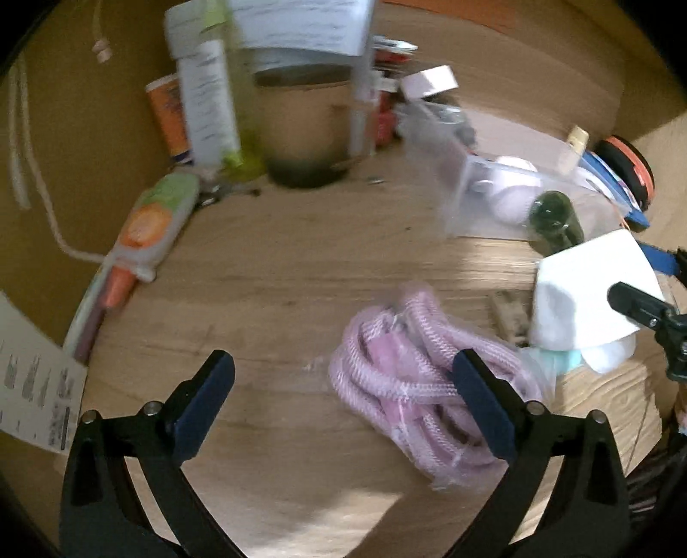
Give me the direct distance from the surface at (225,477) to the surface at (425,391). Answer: About 10.9cm apart.
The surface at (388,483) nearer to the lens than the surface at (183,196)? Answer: yes
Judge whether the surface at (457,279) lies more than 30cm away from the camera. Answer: no
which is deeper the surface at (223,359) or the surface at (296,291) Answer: the surface at (296,291)
